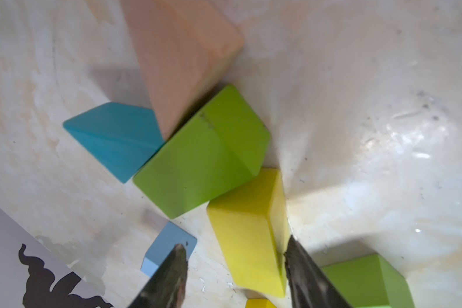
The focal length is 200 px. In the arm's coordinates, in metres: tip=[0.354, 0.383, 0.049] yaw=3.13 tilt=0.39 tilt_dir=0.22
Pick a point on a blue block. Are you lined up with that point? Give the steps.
Blue block: at (117, 131)
Where the gripper would land: (239, 249)
Offset right in the image ≈ -0.061 m
Offset up in the image ≈ 0.050 m
Image right, in the arm's axes = (cos(yaw), sin(yaw)) = (cos(3.13), sin(3.13)) = (-1.000, 0.012)
Image up, in the arm's axes = (-sin(yaw), cos(yaw)) = (-0.012, -1.000)
Move = offset right × image right + offset up × image up = -0.061 × (-1.000, 0.012) + 0.050 × (-0.012, -1.000) = (0.060, -0.051) m
Target = tip + move = (0.354, 0.383) + (0.060, -0.051) = (0.414, 0.332) m
Distance to move = √(0.060² + (-0.051)²) = 0.079 m
Lined up (within 0.02 m)? 0.079 ≥ 0.02, so no
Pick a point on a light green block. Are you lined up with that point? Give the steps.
Light green block: at (210, 158)
Where the gripper would land: (239, 249)
Offset right in the image ≈ -0.011 m
Offset up in the image ≈ 0.051 m
Image right, in the arm's axes = (cos(yaw), sin(yaw)) = (cos(3.13), sin(3.13)) = (-1.000, 0.012)
Image up, in the arm's axes = (-sin(yaw), cos(yaw)) = (-0.012, -1.000)
Move = offset right × image right + offset up × image up = -0.011 × (-1.000, 0.012) + 0.051 × (-0.012, -1.000) = (0.010, -0.051) m
Target = tip + move = (0.354, 0.383) + (0.010, -0.051) = (0.364, 0.332) m
Distance to move = √(0.010² + (-0.051)²) = 0.052 m
Lined up (within 0.02 m)? 0.052 ≥ 0.02, so no
